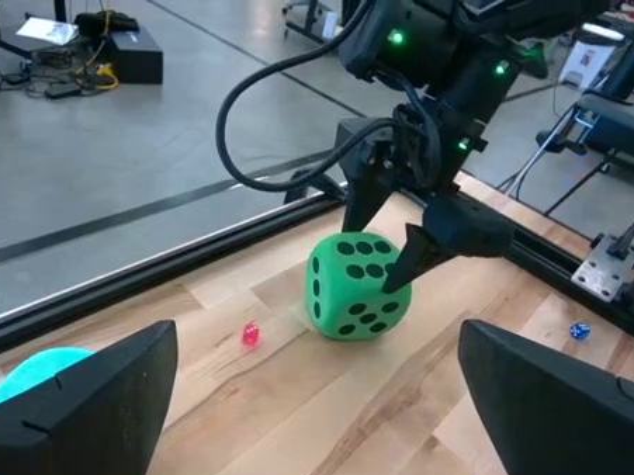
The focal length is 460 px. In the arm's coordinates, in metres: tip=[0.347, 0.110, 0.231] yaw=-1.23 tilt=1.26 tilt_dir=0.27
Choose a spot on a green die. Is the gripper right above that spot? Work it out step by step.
Green die: pixel (353, 311)
Spot straight below the gripper: below the image
Error right in the image ≈ 0.093 m
Error up in the image ≈ 0.217 m
Image right, in the arm's axes = (cos(yaw), sin(yaw)) = (cos(-1.23), sin(-1.23)) = (0.334, -0.942)
Image up, in the arm's axes = (-sin(yaw), cos(yaw)) = (0.942, 0.334)
Move = error right × image right + error up × image up = 0.093 × (0.334, -0.942) + 0.217 × (0.942, 0.334) = (0.235, -0.015) m
New position = tip + move = (0.347, 0.110) + (0.235, -0.015) = (0.582, 0.095) m
Length of the move = √(0.235² + (-0.015)²) = 0.235 m
Lined up (within 0.02 m)? 0.235 ≥ 0.02, so no
